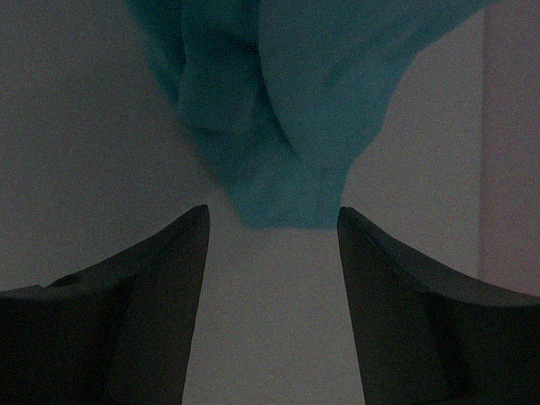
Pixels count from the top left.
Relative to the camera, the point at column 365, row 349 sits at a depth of 10.5 cm.
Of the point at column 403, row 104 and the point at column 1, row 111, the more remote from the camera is the point at column 403, row 104.
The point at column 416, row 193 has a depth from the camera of 33.7 cm.
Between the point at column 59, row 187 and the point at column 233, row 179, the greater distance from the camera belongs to the point at column 233, row 179.
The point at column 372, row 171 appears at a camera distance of 28.7 cm.
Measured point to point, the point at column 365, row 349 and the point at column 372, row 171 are 20.2 cm apart.
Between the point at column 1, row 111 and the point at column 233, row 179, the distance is 10.1 cm.
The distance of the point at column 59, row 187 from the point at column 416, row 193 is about 29.6 cm.
